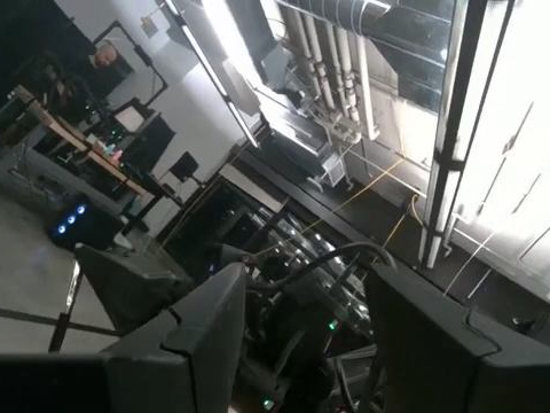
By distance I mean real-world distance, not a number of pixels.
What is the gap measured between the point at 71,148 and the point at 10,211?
0.726 meters

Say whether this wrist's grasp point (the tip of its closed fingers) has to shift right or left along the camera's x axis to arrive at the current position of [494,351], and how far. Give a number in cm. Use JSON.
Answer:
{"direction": "right", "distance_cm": 2.4}

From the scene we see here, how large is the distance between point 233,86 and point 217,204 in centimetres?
170.7

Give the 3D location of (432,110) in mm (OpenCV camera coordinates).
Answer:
(1043, -634, 2442)

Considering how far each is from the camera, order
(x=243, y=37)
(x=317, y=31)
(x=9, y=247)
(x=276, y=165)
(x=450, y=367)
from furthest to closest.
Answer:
1. (x=276, y=165)
2. (x=243, y=37)
3. (x=317, y=31)
4. (x=9, y=247)
5. (x=450, y=367)

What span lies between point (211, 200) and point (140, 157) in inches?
63.60

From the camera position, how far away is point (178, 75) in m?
4.434

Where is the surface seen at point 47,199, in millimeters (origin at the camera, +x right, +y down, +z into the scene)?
(-2155, -70, 3515)

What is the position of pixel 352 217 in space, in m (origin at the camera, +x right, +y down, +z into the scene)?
(1.088, 0.154, 5.228)

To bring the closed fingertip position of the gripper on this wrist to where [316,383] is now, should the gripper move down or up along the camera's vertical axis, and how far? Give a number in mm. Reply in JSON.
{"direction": "down", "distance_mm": 166}

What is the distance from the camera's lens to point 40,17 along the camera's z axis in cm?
338.9

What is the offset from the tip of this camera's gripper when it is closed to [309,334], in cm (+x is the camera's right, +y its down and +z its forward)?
(2.3, 10.5, 25.3)

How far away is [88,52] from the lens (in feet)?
12.148

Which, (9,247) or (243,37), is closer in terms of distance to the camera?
(9,247)

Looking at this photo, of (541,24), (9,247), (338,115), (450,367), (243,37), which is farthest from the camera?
(338,115)

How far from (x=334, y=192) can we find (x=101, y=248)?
3.176 m

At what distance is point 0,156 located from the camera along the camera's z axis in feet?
9.936

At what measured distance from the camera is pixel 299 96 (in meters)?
4.319

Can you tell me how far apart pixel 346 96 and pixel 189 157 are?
199.5 cm

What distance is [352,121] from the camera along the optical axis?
13.142 feet

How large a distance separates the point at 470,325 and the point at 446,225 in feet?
11.194

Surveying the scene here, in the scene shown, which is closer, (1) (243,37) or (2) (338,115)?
(1) (243,37)

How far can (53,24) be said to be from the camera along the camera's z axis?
11.383 ft

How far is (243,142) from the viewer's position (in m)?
5.625

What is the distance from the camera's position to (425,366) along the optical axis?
0.074 m

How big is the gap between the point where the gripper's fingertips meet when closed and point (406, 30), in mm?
2412

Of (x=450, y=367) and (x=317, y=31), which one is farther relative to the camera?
(x=317, y=31)
